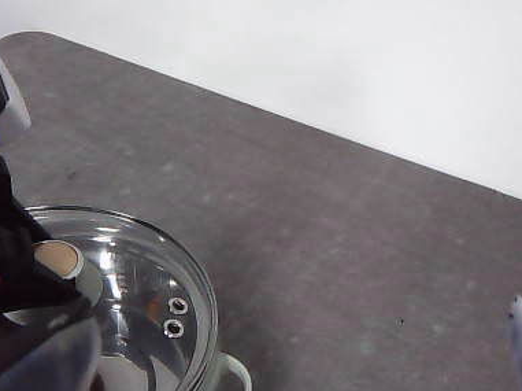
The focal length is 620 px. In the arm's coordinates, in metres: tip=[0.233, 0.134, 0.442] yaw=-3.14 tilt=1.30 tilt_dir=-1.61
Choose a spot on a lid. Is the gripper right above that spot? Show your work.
Lid: at (155, 316)
Where the gripper would land: below the image
Error right in the image ≈ -0.081 m
Error up in the image ≈ 0.267 m
Image right, in the arm's axes = (cos(yaw), sin(yaw)) = (cos(-3.14), sin(-3.14)) = (-1.000, -0.002)
Image up, in the arm's axes = (-sin(yaw), cos(yaw)) = (0.002, -1.000)
Move = error right · image right + error up · image up = -0.081 · (-1.000, -0.002) + 0.267 · (0.002, -1.000) = (0.082, -0.267) m
Goal = tip + move = (0.233, 0.134) + (0.082, -0.267) = (0.315, -0.133) m
Distance to move = √(0.082² + (-0.267)²) = 0.279 m
Lined up (within 0.02 m)? 0.279 ≥ 0.02, so no
